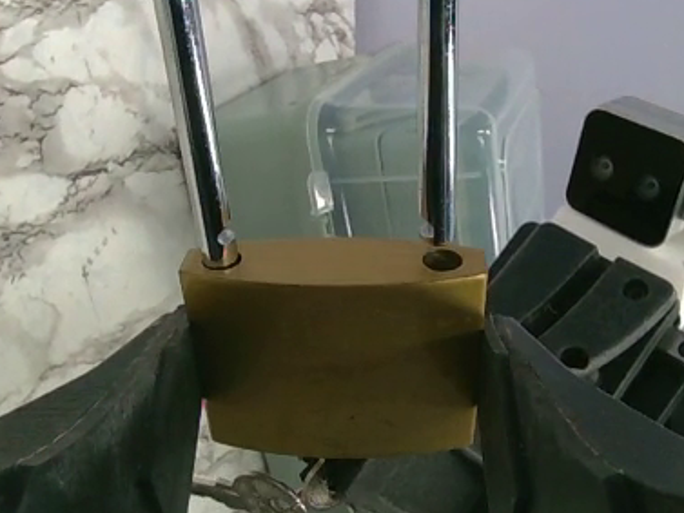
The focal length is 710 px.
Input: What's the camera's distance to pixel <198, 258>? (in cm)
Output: ~13.9 centimeters
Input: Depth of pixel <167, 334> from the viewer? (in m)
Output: ~0.133 meters
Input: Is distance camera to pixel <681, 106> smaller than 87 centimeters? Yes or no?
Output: yes
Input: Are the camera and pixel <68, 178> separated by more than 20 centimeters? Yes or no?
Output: yes
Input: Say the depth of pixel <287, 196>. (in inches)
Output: ~17.6 inches
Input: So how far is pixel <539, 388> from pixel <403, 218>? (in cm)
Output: ~33.9 centimeters
